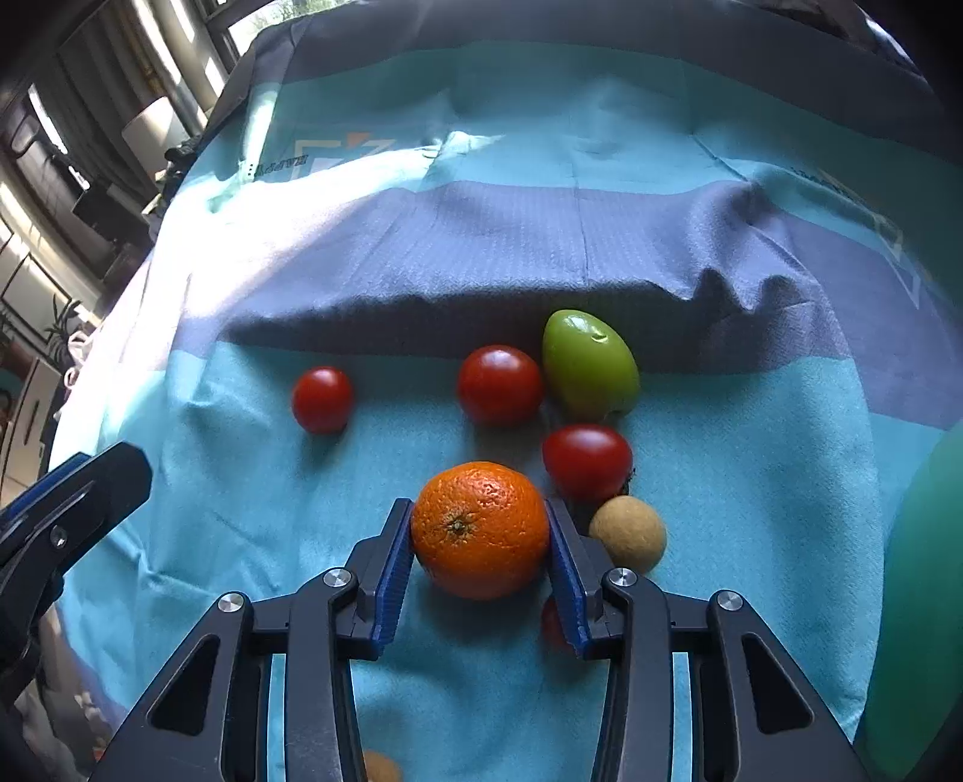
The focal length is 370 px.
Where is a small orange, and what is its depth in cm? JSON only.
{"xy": [479, 520], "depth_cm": 9.7}
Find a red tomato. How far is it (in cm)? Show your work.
Pixel: (499, 384)
Endpoints: (457, 385), (542, 385)
Size in pixels = 542 - 457 = 85 px
Physical size ≈ 3.1 cm
Depth = focal length * physical size / size in pixels = 370 * 3.1 / 85 = 13.5 cm
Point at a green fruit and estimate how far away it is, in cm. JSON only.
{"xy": [590, 367], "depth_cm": 12.2}
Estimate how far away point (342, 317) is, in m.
0.15
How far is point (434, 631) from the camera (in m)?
0.11
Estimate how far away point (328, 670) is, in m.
0.05
